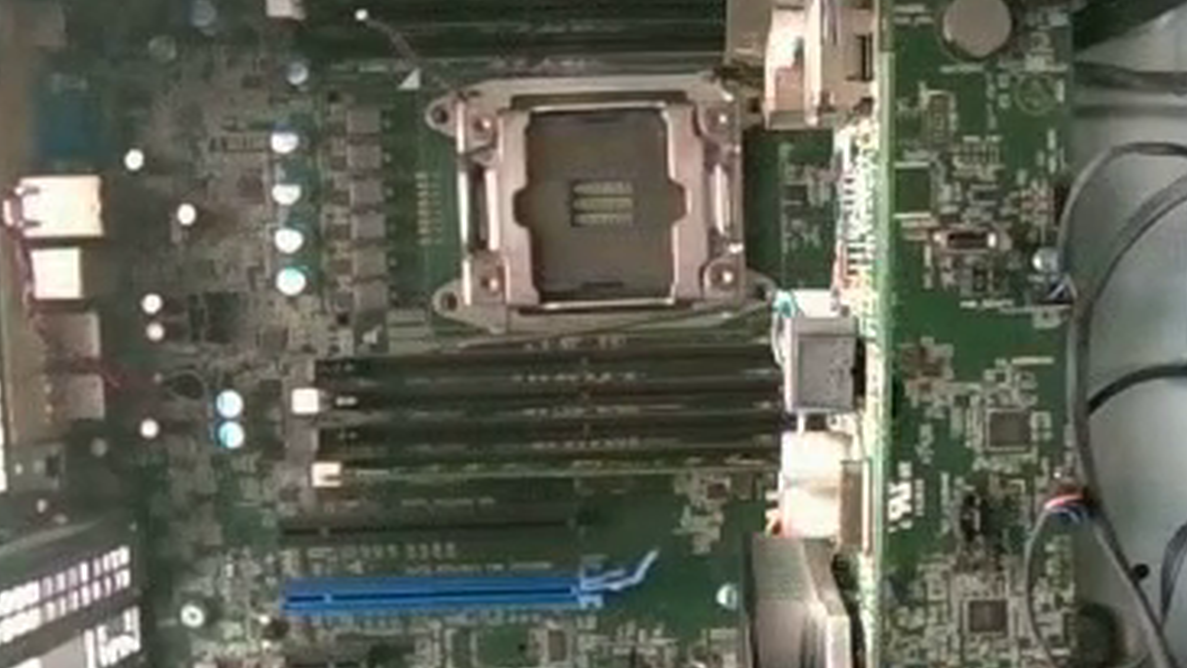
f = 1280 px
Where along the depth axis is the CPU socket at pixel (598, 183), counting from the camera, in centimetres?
The CPU socket at pixel (598, 183) sits about 38 cm away.
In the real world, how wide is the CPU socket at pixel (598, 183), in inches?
Roughly 3 in.
